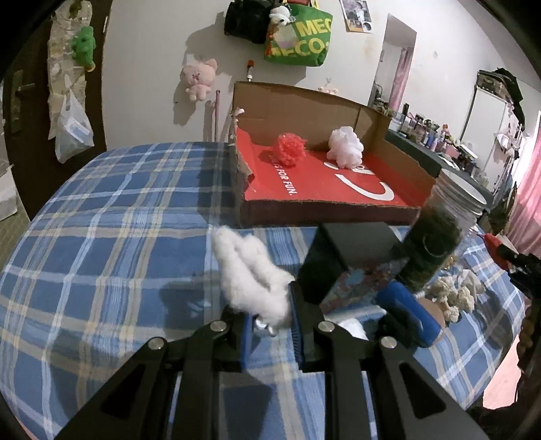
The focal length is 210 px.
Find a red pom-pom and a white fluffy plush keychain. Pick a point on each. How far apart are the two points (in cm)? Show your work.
Red pom-pom: at (291, 149), depth: about 32.7 cm
White fluffy plush keychain: at (250, 274), depth: about 10.0 cm
Difference in the image plane: about 16.9 cm
Depth difference = 32.7 - 10.0 = 22.7 cm
Distance = sqrt(difference in the image plane^2 + depth difference^2) = sqrt(16.9^2 + 22.7^2) = 28.3 cm
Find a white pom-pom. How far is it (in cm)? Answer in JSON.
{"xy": [345, 147], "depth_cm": 36.5}
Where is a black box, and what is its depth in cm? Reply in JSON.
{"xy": [342, 257], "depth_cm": 11.8}
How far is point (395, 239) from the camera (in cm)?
14.1
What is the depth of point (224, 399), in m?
0.099
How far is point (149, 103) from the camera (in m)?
0.897
